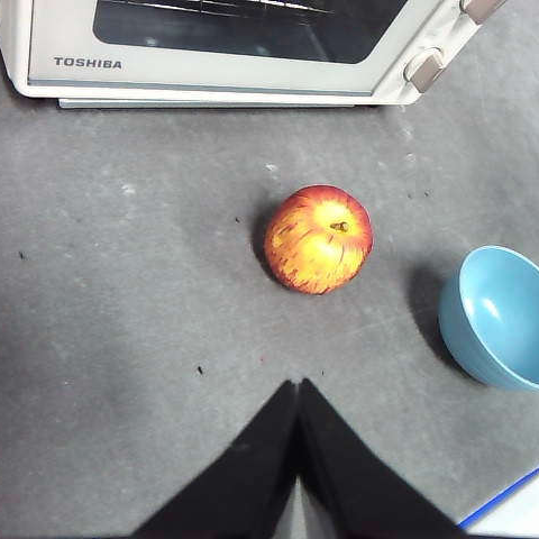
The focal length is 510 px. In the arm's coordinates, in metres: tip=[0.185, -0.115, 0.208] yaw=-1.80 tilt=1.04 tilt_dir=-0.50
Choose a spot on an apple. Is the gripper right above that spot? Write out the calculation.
Apple: at (318, 236)
Where the gripper would land: (149, 530)
Offset right in the picture ≈ 0.070 m
Offset up in the picture ≈ 0.168 m
Picture right, in the arm's axes = (cos(yaw), sin(yaw)) = (cos(-1.80), sin(-1.80)) = (-0.227, -0.974)
Picture up, in the arm's axes = (-sin(yaw), cos(yaw)) = (0.974, -0.227)
Move = offset right × picture right + offset up × picture up = 0.070 × (-0.227, -0.974) + 0.168 × (0.974, -0.227) = (0.148, -0.106) m
Target = tip + move = (0.185, -0.115) + (0.148, -0.106) = (0.333, -0.221) m
Length of the move = √(0.148² + (-0.106)²) = 0.182 m
Lined up (within 0.02 m)? 0.182 ≥ 0.02, so no
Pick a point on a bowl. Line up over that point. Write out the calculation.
Bowl: at (508, 325)
Where the gripper would land: (149, 530)
Offset right in the picture ≈ 0.286 m
Offset up in the picture ≈ 0.181 m
Picture right, in the arm's axes = (cos(yaw), sin(yaw)) = (cos(-1.80), sin(-1.80)) = (-0.227, -0.974)
Picture up, in the arm's axes = (-sin(yaw), cos(yaw)) = (0.974, -0.227)
Move = offset right × picture right + offset up × picture up = 0.286 × (-0.227, -0.974) + 0.181 × (0.974, -0.227) = (0.111, -0.320) m
Target = tip + move = (0.185, -0.115) + (0.111, -0.320) = (0.296, -0.435) m
Length of the move = √(0.111² + (-0.320)²) = 0.339 m
Already lined up (within 0.02 m)? 0.339 ≥ 0.02, so no
